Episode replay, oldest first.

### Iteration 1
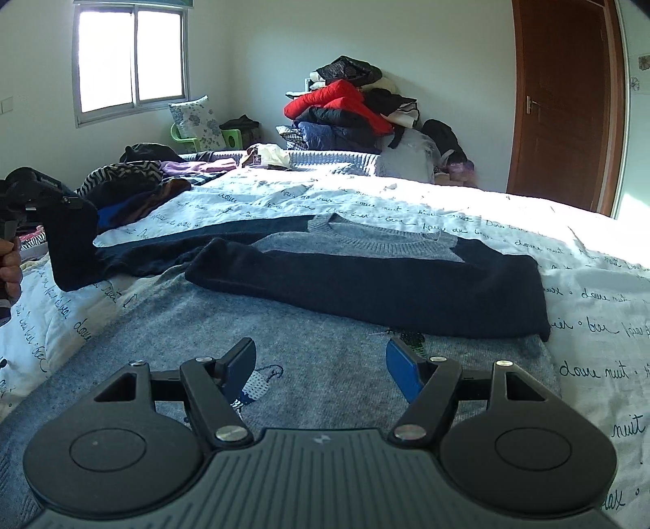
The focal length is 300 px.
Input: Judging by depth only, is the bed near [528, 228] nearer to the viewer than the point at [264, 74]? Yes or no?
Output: Yes.
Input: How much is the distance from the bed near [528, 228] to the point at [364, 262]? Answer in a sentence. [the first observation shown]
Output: I'd say 13.6 inches.

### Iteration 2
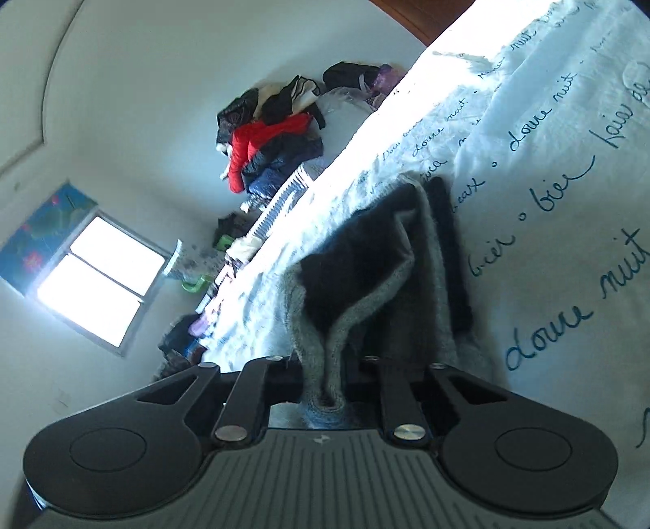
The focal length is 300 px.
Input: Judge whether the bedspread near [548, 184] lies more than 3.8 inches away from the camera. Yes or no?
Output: Yes.
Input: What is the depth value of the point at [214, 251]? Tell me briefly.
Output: Roughly 100.1 inches from the viewpoint.
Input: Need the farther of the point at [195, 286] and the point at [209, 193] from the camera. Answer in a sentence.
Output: The point at [209, 193] is further away.
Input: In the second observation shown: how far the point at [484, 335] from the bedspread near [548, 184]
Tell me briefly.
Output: Close to 4.1 inches.
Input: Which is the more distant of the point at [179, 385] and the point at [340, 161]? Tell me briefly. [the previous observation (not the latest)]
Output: The point at [340, 161], I'd say.
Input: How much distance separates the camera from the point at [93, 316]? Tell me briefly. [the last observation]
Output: About 74.0 inches.
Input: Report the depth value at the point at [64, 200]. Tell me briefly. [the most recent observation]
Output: Approximately 82.0 inches.
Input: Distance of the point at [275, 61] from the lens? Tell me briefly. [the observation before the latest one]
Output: 89.1 inches from the camera.
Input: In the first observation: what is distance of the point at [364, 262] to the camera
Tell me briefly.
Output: Maybe 13.3 inches.
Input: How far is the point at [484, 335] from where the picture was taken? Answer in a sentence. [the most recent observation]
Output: Its depth is about 5.8 inches.
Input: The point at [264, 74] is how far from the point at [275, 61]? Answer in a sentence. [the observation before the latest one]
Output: They're about 6.7 inches apart.
